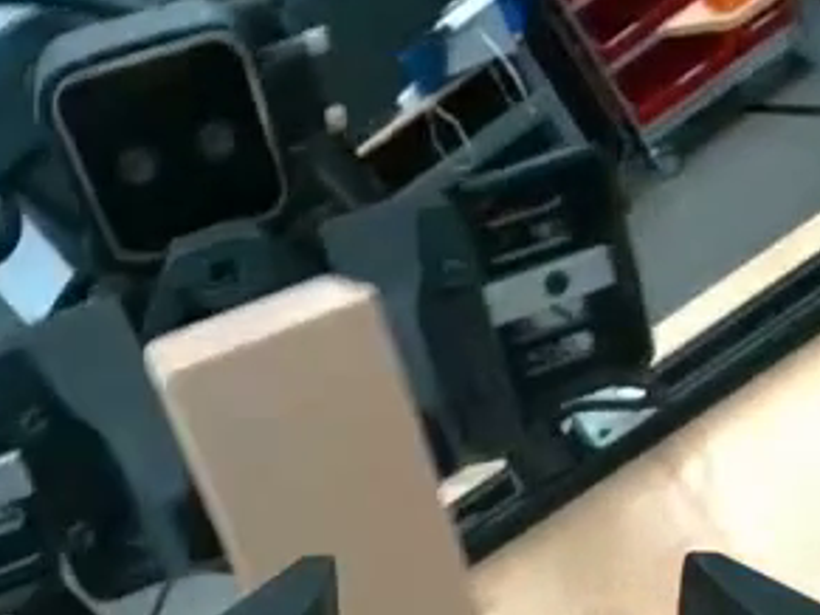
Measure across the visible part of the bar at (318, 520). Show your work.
Physical size ≈ 2.9 cm
Opposite edges: (232, 555), (434, 475)
Size in the image = √((434 − 232)² + (555 − 475)²) = 217 px
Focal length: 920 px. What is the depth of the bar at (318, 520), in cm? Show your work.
Distance = focal length × physical size ÷ size in the image = 920 × 2.9 ÷ 217 = 12.3 cm
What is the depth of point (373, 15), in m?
3.561
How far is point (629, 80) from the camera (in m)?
3.594
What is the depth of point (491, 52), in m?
3.493
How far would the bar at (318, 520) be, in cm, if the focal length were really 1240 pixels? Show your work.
Distance = focal length × physical size ÷ size in the image = 1240 × 2.9 ÷ 217 = 16.6 cm
